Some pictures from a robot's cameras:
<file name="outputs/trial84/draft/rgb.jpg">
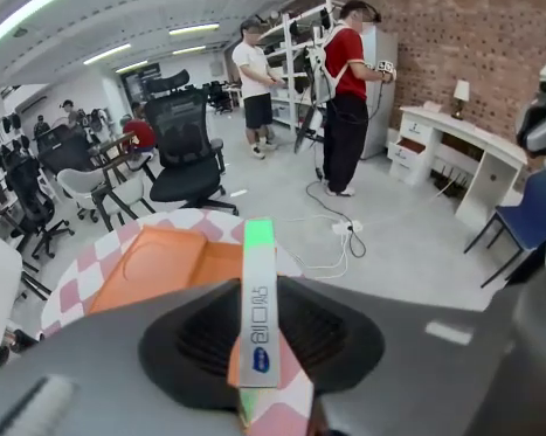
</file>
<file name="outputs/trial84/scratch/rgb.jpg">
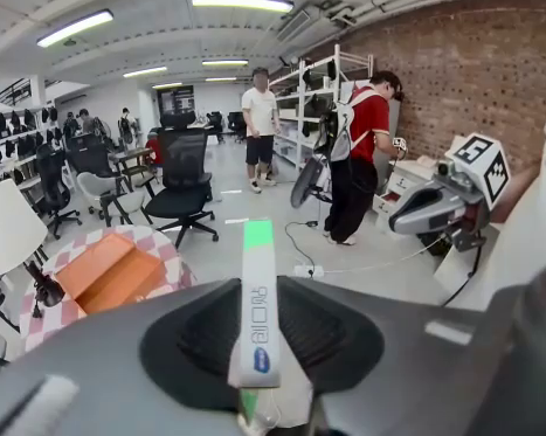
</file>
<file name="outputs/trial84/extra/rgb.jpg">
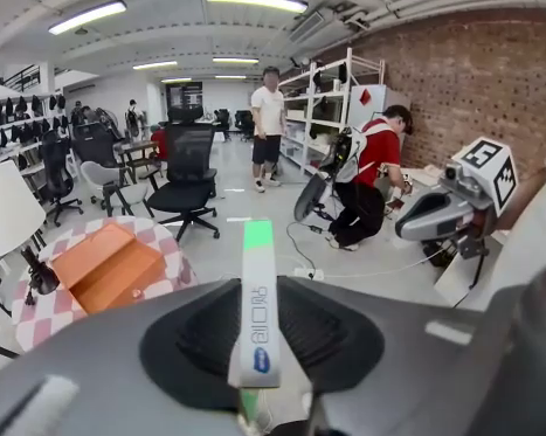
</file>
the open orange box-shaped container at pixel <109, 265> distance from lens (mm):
359
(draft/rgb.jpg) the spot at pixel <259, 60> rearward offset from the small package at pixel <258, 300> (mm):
1372
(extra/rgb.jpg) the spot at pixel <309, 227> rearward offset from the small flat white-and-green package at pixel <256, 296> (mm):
1755
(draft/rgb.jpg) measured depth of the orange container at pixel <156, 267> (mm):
237
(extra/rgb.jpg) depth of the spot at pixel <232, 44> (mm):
2839
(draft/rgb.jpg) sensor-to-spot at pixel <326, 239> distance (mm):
1236
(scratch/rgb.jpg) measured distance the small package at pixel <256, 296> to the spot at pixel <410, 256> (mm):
1899
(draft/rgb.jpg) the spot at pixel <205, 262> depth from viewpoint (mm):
308
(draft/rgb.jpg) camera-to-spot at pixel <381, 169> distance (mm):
1841
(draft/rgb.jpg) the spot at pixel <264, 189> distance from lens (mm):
1703
